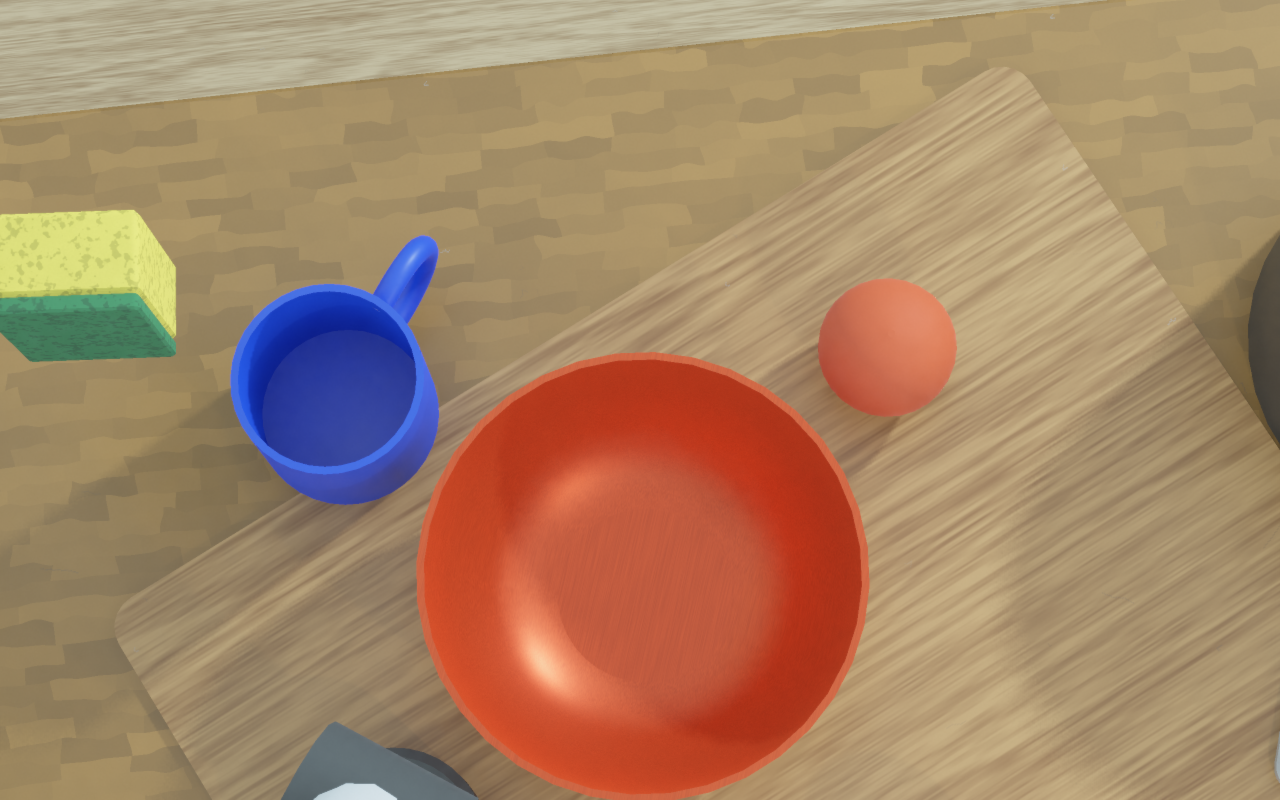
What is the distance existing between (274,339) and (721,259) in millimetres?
192

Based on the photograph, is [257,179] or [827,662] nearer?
[827,662]

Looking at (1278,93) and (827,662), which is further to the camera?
(1278,93)

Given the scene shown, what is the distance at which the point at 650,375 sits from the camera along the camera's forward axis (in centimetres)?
129.3

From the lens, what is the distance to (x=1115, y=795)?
131.3 cm

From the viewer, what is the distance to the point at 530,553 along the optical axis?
4.352ft

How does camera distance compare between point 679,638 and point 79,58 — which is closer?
point 679,638

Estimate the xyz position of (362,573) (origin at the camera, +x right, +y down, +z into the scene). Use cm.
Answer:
(-11.5, 7.2, 133.4)

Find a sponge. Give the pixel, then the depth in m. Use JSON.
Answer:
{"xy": [85, 287], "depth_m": 1.139}

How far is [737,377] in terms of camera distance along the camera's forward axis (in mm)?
1276

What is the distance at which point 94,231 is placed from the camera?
44.97 inches

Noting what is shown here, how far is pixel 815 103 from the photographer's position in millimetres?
1371

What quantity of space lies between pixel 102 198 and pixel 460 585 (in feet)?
0.77

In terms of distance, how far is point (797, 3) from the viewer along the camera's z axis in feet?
7.52

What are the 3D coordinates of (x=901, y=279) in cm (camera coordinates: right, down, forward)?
(11.0, -5.1, 135.4)

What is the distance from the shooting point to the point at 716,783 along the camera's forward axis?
1247mm

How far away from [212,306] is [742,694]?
0.911 ft

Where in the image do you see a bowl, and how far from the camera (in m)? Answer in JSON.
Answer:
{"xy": [642, 577], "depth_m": 1.328}

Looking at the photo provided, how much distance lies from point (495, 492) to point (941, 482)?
18.6 centimetres
